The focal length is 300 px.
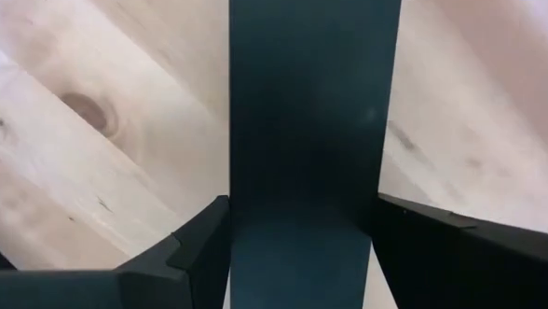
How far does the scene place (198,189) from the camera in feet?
0.50

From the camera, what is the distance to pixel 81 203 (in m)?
0.15

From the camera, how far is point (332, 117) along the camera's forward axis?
93 mm

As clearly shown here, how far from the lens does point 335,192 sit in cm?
10.0

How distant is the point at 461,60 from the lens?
14.2 cm

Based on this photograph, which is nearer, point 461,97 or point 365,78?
point 365,78

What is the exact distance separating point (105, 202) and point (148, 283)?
129 millimetres

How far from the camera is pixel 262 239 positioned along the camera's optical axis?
0.341 ft

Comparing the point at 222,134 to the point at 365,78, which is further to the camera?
the point at 222,134

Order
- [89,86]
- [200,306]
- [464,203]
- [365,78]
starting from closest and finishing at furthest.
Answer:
[200,306] < [365,78] < [89,86] < [464,203]

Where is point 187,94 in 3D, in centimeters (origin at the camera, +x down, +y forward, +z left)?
(-2.8, 14.1, 4.0)

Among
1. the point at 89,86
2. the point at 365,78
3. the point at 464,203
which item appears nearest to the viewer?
the point at 365,78

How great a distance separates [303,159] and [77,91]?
114 mm

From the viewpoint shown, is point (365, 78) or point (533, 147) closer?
point (365, 78)

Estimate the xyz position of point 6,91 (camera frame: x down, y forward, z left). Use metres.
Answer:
(-0.029, 0.137, 0.125)

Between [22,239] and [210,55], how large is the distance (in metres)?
0.14

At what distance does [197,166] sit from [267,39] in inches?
3.22

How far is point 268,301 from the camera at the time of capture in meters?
0.11

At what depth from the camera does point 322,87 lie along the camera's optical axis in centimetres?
9.1

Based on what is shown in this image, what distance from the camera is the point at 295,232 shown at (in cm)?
10.4

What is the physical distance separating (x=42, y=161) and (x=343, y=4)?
15.4cm

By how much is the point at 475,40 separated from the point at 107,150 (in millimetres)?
182

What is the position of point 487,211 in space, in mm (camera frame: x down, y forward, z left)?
(30, 161, -113)
